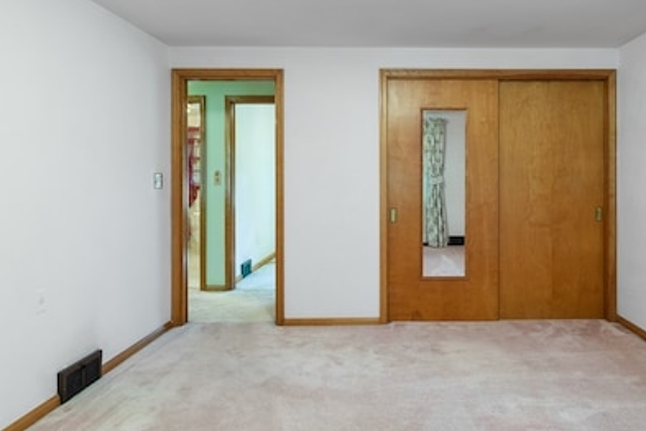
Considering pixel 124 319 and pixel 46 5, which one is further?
pixel 124 319

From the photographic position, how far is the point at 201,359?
3387mm

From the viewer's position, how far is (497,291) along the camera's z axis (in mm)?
3834

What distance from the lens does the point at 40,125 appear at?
2.64 m

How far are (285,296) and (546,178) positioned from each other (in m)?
2.41

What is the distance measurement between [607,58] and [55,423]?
4456mm

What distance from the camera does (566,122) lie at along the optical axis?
3672 millimetres

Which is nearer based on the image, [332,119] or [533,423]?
[533,423]

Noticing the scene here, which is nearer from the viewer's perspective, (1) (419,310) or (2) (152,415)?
(2) (152,415)

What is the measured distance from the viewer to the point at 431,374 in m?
2.91

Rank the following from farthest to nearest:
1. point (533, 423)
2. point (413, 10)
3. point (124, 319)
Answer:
point (124, 319) → point (413, 10) → point (533, 423)

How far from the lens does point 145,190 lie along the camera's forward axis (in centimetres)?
370

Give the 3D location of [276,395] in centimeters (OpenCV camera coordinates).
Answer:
(-23, 100, 276)

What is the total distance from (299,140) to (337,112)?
389mm

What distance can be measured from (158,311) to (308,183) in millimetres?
1529

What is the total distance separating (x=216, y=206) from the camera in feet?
17.1

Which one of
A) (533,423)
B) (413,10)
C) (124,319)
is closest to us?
(533,423)

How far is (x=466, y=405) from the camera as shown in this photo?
97.8 inches

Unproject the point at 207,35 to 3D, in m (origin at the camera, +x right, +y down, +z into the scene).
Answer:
(-0.84, -1.37, 3.61)

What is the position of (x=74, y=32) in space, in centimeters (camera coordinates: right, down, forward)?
(-140, -106, 286)

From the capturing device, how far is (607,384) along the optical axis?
2596 mm

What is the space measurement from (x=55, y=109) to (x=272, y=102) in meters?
2.61

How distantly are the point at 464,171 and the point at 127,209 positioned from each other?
2.55 m
